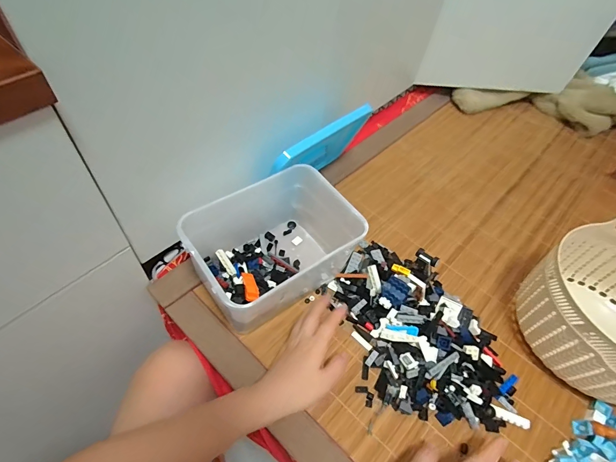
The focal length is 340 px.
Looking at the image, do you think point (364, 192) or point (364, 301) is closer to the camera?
point (364, 301)

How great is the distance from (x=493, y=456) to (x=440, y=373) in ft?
0.334

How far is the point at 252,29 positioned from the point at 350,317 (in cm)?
39.9

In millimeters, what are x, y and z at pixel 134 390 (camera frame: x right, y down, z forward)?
(-229, 212, 415)

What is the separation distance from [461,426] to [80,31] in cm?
56.1

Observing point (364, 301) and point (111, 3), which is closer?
point (111, 3)

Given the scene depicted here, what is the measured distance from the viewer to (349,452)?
38.2 centimetres

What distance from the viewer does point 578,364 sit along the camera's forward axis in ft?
1.383

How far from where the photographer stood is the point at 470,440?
0.408 m

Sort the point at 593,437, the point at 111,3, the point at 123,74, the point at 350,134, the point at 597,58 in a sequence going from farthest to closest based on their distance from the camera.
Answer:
the point at 597,58, the point at 350,134, the point at 593,437, the point at 123,74, the point at 111,3

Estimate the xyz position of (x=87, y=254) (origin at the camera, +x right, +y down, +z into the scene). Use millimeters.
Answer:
(-265, 29, 387)

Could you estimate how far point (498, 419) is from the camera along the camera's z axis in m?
0.422

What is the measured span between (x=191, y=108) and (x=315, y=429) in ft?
1.343

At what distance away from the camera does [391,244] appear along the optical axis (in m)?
0.586

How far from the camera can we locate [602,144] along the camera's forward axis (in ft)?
2.756

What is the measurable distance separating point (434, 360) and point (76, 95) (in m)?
0.485

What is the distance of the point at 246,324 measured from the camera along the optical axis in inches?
16.77

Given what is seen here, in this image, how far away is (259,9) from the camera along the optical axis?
42.0 cm

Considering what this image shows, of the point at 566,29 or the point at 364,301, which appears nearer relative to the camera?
the point at 364,301

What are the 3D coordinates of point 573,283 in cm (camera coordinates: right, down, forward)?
(43.6, 9.0, 57.8)

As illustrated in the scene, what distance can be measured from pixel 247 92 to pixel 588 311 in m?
0.631

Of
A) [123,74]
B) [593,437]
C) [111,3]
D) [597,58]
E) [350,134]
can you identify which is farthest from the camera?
[597,58]

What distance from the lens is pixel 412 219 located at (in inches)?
25.08
